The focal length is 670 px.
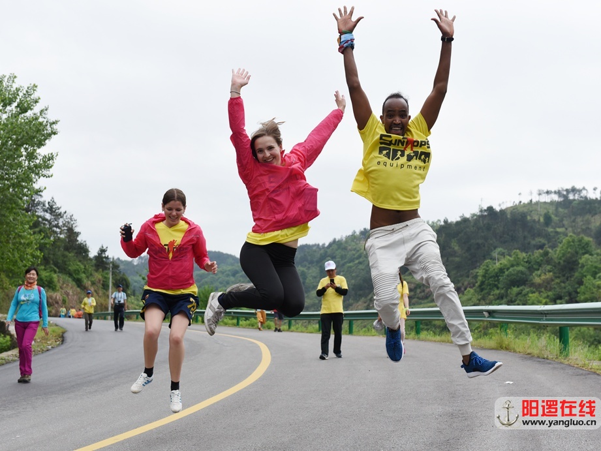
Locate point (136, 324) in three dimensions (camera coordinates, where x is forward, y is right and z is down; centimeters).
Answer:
(3937, -961, 576)

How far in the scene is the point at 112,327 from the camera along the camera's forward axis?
108 ft

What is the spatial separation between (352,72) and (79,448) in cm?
412

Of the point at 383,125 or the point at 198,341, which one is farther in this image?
the point at 198,341

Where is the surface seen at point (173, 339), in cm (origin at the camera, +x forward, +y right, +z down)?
(664, -125, 112)

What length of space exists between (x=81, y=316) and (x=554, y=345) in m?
72.2

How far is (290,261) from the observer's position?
6551 mm

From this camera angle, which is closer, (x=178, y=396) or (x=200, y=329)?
(x=178, y=396)

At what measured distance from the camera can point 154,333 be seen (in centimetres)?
666

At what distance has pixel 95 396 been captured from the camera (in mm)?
9436

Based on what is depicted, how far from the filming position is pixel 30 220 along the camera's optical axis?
33.6 metres

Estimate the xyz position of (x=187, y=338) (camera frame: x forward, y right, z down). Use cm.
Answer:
(2226, -373, 373)

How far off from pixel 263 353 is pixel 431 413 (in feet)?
28.7

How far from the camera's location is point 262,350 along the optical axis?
643 inches

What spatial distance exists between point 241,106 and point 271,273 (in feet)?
5.25

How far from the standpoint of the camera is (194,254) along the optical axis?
7058 millimetres

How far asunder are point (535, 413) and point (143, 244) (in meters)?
4.33

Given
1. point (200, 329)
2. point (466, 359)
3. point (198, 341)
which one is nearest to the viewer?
point (466, 359)

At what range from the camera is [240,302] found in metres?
6.48

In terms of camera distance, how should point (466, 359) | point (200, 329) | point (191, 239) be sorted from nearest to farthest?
point (466, 359) → point (191, 239) → point (200, 329)

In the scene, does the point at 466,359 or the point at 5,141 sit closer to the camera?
the point at 466,359

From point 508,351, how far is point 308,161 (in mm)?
9280

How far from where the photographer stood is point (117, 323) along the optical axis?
30.3m
